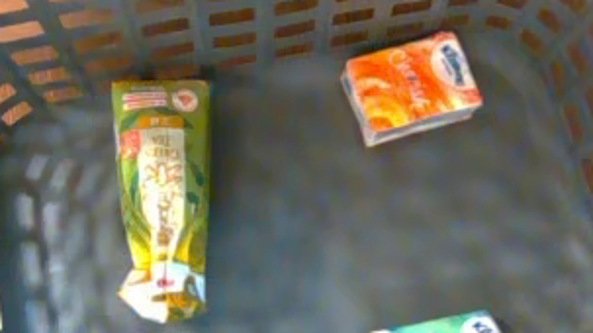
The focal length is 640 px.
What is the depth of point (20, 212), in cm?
38.2
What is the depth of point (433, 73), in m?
0.393
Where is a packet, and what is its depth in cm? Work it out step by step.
Position in the image: (157, 108)
Opposite edges: (160, 83), (160, 320)
Size in pixels = 320 − 83 = 237 px
Real size ≈ 13.4 cm
Distance from the camera = focal length × real size / size in pixels = 640 × 13.4 / 237 = 36.2 cm
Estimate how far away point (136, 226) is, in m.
0.344
